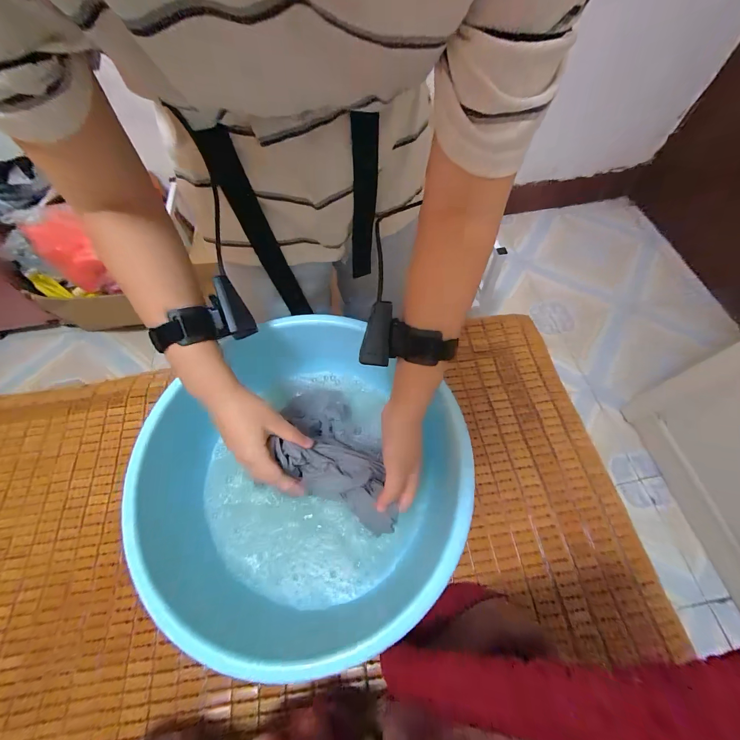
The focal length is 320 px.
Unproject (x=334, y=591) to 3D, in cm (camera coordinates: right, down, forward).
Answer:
(-4.3, 26.8, 38.3)

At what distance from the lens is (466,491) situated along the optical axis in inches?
12.85

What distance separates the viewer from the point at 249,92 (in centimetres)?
22.3

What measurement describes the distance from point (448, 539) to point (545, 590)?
21.1cm

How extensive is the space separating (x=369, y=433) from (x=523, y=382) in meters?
0.283

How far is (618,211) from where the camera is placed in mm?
1230

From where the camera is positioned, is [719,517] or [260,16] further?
[719,517]

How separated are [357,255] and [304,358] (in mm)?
184

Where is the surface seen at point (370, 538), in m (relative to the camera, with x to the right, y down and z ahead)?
(0.000, 0.219, 0.411)

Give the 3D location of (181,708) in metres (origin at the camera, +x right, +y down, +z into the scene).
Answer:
(-0.221, 0.397, 0.371)

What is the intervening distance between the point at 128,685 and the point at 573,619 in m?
0.547

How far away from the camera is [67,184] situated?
0.804 feet

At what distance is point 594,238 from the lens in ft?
4.060

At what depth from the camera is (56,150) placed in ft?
0.760

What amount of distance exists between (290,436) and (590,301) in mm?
1267

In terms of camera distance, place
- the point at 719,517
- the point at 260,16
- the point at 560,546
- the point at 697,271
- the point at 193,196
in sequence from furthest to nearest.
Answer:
1. the point at 697,271
2. the point at 719,517
3. the point at 560,546
4. the point at 193,196
5. the point at 260,16

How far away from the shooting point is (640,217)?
3.943ft

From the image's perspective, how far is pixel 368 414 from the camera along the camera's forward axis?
48.3 centimetres

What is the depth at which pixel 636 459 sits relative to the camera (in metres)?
0.942

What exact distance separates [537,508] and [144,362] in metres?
1.404

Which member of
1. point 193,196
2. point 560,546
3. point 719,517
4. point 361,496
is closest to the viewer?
point 361,496

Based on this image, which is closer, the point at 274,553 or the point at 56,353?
the point at 274,553
